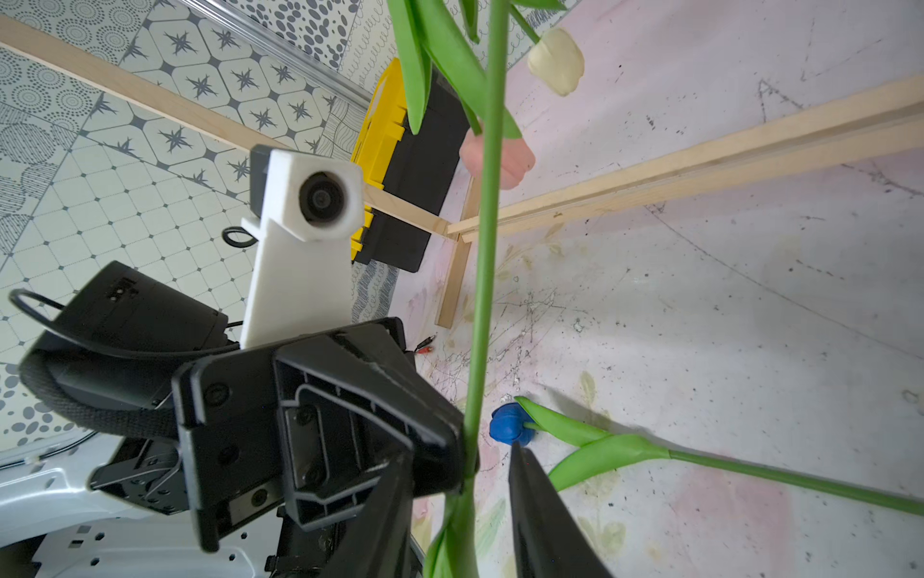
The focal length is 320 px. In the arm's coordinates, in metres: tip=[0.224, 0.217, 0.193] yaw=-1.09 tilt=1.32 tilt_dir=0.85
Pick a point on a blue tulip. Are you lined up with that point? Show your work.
Blue tulip: at (510, 425)
Going straight down, the gripper lands at: (459, 467)
Offset right in the picture ≈ -0.133 m (measured in the arm's xy plane; from this camera angle, the point appears right of the landing spot)
Offset up in the picture ≈ 0.066 m
Picture right, in the arm's axes = (cos(yaw), sin(yaw)) = (cos(-1.09), sin(-1.09)) = (0.462, -0.887)
Picture up, in the arm's axes = (-sin(yaw), cos(yaw)) = (0.887, 0.462)
Move = offset right × picture right + offset up × picture up = -0.133 × (0.462, -0.887) + 0.066 × (0.887, 0.462) = (-0.003, 0.148) m
New position = tip + move = (0.224, 0.217) + (-0.003, 0.148) = (0.221, 0.365) m
Length of the move = √((-0.003)² + 0.148²) = 0.148 m
Lined up (within 0.02 m)? 0.148 ≥ 0.02, so no
